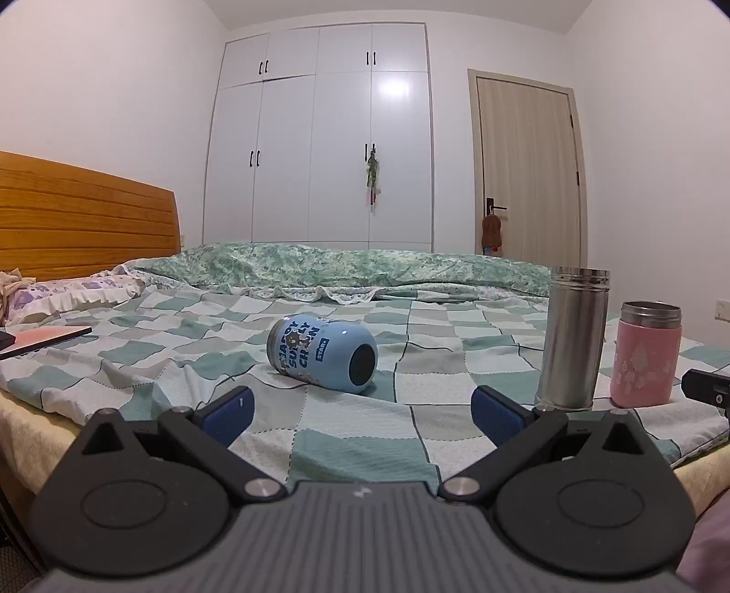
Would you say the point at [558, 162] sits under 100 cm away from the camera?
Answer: no
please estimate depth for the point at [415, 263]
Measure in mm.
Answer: approximately 1171 mm
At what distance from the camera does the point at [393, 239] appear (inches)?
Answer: approximately 89.7 in
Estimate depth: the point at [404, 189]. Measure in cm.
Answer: approximately 223.1 cm
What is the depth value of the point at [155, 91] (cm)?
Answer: approximately 152.8 cm
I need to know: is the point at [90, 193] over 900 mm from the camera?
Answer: yes
